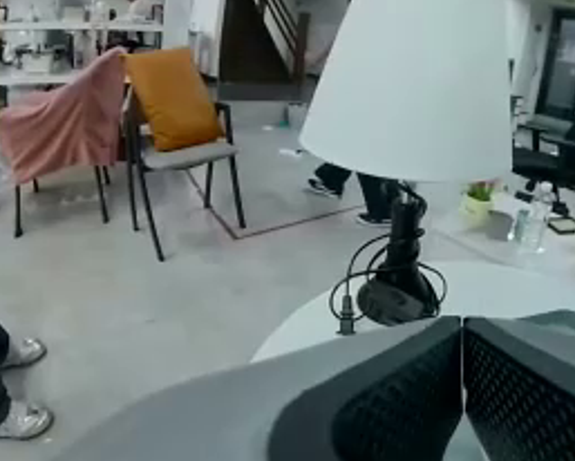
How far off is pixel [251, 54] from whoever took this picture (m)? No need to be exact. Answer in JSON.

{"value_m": 5.25}

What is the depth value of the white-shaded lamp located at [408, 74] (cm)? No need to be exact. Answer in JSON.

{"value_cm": 22}

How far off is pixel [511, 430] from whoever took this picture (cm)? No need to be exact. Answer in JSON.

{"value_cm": 8}

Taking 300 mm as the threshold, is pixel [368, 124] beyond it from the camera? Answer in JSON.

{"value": false}

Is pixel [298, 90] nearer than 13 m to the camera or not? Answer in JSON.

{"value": true}

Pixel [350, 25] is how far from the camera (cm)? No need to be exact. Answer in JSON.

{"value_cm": 25}

